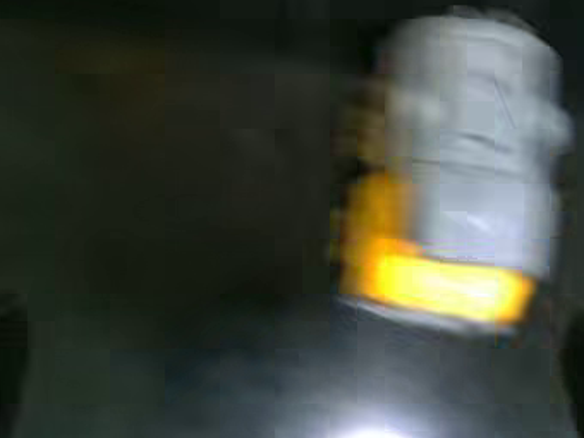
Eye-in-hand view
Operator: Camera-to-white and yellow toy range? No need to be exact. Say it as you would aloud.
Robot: one hundred seventy millimetres
